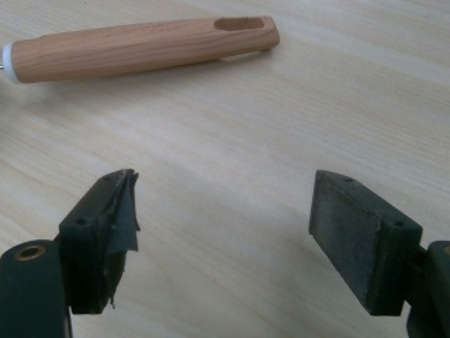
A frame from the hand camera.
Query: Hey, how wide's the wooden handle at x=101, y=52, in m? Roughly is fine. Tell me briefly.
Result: A grasp on the wooden handle at x=101, y=52 requires a jaw opening of about 0.02 m.
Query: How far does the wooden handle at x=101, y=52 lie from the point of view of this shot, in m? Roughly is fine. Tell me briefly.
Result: In camera coordinates, the wooden handle at x=101, y=52 has a depth of 0.14 m.
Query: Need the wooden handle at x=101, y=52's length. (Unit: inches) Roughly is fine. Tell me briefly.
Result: In real life, the wooden handle at x=101, y=52 is about 5 in long.
